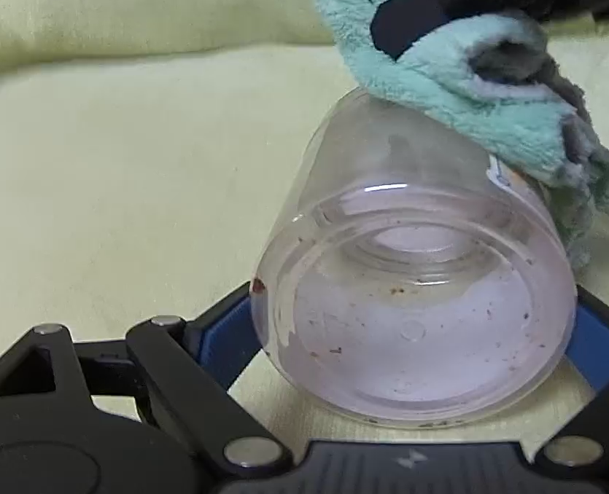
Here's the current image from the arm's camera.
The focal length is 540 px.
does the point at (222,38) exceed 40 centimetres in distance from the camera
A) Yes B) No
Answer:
A
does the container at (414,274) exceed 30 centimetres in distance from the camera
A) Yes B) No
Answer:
B
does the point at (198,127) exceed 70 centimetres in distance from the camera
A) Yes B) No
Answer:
B
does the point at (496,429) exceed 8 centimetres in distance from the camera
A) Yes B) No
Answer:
A
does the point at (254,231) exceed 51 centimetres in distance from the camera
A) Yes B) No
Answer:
B
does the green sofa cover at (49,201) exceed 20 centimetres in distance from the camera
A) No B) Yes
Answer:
B
